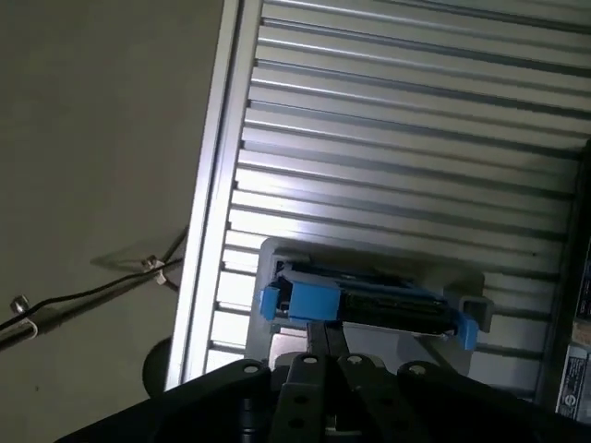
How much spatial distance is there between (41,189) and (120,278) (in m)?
0.397

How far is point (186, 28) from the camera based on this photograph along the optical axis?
1.174 m

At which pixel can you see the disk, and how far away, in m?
(388, 305), 0.201 m

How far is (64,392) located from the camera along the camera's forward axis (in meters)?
1.217

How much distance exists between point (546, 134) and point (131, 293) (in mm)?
1194

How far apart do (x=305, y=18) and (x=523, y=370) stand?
1.323ft

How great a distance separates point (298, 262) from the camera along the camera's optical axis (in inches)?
13.12

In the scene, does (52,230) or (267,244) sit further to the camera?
(52,230)

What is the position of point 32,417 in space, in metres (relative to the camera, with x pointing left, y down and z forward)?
(0.886, 0.646, 1.222)

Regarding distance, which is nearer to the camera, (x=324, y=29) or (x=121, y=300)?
(x=324, y=29)

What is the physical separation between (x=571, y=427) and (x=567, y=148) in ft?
1.185

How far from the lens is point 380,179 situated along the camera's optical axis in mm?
352

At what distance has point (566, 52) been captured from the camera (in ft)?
1.136

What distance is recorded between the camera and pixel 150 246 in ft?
3.899

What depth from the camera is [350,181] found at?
1.159 feet

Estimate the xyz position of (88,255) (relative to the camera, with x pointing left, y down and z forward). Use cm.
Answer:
(68.1, 9.4, 119.5)

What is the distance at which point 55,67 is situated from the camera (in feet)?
3.923

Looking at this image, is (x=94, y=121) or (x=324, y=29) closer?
(x=324, y=29)
